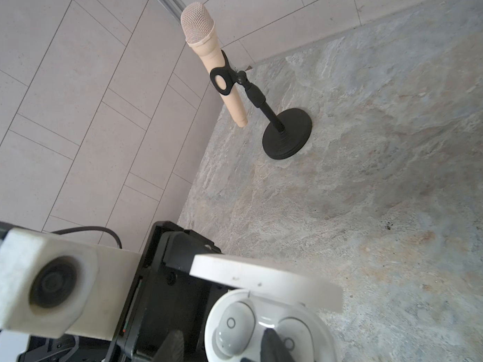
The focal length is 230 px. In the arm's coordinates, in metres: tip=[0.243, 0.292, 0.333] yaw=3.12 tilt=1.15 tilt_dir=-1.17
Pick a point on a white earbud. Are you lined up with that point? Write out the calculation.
White earbud: at (235, 327)
Going straight down, the gripper lands at: (227, 340)
Error right in the image ≈ 0.004 m
Error up in the image ≈ 0.004 m
Image right, in the arm's axes = (cos(yaw), sin(yaw)) = (cos(3.12), sin(3.12)) = (-1.000, 0.022)
Image up, in the arm's axes = (-sin(yaw), cos(yaw)) = (-0.022, -1.000)
Move = error right × image right + error up × image up = 0.004 × (-1.000, 0.022) + 0.004 × (-0.022, -1.000) = (-0.004, -0.004) m
Goal = tip + move = (0.243, 0.292) + (-0.004, -0.004) = (0.239, 0.288) m
Distance to move = √((-0.004)² + (-0.004)²) = 0.006 m
Lined up (within 0.02 m)? 0.006 < 0.02, so yes
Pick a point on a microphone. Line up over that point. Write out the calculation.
Microphone: at (198, 26)
Going straight down, the gripper lands at: (227, 340)
Error right in the image ≈ -0.070 m
Error up in the image ≈ 0.379 m
Image right, in the arm's axes = (cos(yaw), sin(yaw)) = (cos(3.12), sin(3.12)) = (-1.000, 0.022)
Image up, in the arm's axes = (-sin(yaw), cos(yaw)) = (-0.022, -1.000)
Move = error right × image right + error up × image up = -0.070 × (-1.000, 0.022) + 0.379 × (-0.022, -1.000) = (0.062, -0.381) m
Goal = tip + move = (0.243, 0.292) + (0.062, -0.381) = (0.305, -0.089) m
Distance to move = √(0.062² + (-0.381)²) = 0.386 m
Lined up to begin with (within 0.02 m)? 0.386 ≥ 0.02, so no
